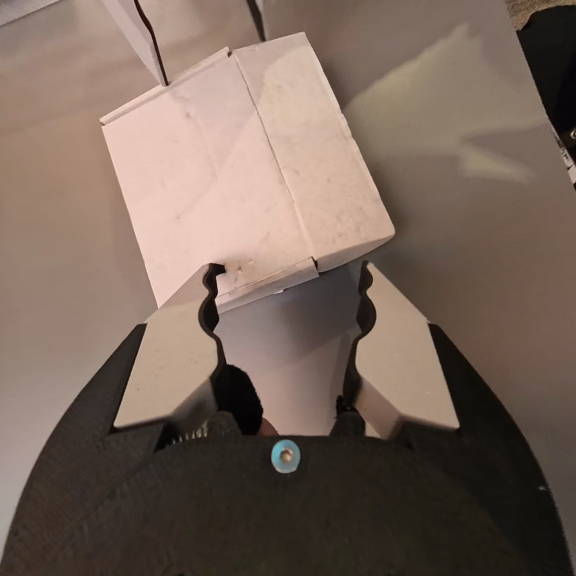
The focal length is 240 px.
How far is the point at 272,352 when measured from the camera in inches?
7.63

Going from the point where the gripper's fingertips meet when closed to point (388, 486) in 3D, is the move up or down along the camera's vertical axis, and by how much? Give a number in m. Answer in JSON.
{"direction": "down", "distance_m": 0.052}

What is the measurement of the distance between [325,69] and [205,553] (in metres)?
0.277

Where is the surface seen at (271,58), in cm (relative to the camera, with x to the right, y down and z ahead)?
(-1.0, -14.9, 15.7)

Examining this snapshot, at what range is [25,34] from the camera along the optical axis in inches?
10.27

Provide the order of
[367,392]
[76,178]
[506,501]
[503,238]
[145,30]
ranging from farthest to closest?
[76,178] → [503,238] → [145,30] → [367,392] → [506,501]

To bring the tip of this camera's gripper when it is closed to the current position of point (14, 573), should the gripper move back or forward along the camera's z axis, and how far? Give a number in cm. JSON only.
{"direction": "back", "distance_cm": 11.3}

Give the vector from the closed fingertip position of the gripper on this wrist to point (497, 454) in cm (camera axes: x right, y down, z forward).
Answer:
(4.6, 5.2, -9.9)

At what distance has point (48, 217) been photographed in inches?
9.51

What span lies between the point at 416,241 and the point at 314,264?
0.092m

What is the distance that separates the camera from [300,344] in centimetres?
19.0

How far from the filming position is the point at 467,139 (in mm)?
177

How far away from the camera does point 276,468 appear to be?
0.158 ft

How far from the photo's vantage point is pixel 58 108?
0.811 ft

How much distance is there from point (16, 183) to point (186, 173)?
0.240 meters

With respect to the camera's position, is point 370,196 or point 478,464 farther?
point 370,196

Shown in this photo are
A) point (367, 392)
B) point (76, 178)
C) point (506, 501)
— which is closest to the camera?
point (506, 501)

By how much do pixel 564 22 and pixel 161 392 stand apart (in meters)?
0.485

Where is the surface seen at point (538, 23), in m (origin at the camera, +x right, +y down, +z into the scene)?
(0.277, -0.293, 0.268)

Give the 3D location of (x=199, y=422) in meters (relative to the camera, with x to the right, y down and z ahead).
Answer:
(-0.025, 0.038, 0.068)

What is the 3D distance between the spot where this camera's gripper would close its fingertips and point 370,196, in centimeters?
6.3

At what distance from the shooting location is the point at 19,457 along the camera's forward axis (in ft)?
0.758

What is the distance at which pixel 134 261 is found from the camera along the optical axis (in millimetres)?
221

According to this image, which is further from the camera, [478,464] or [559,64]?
[559,64]

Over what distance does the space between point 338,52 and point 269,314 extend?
221mm

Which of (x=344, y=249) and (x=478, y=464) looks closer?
(x=478, y=464)

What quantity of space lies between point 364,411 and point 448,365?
0.029 m
